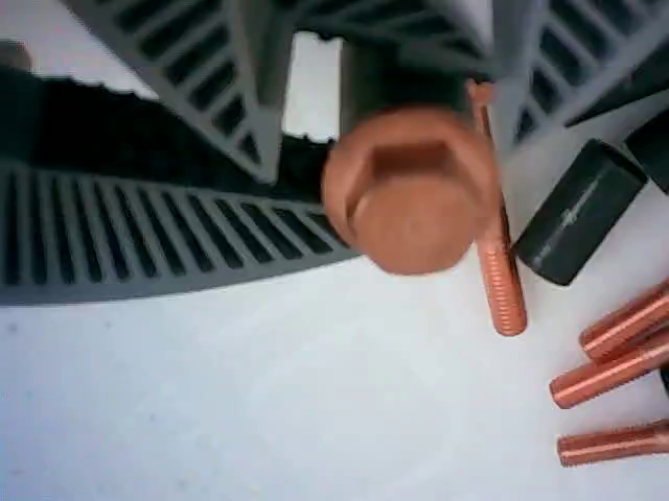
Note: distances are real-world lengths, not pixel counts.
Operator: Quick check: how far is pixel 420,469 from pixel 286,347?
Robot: Roughly 9.3 cm.
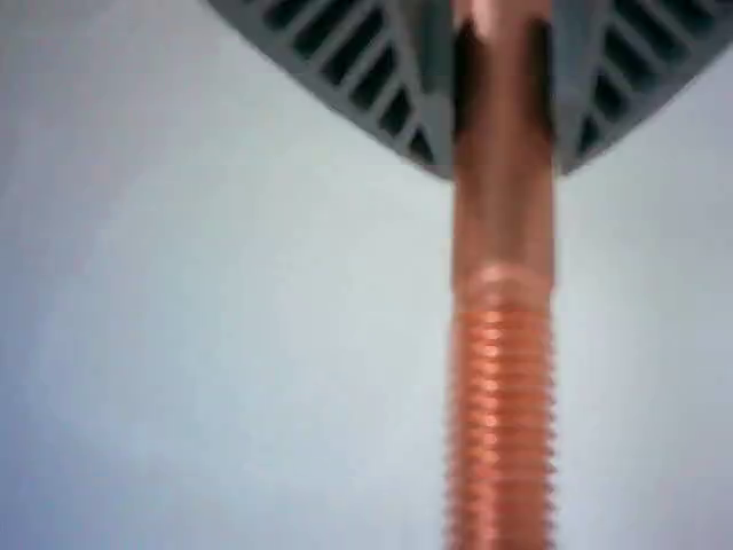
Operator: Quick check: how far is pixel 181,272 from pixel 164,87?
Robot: Roughly 6.2 cm.
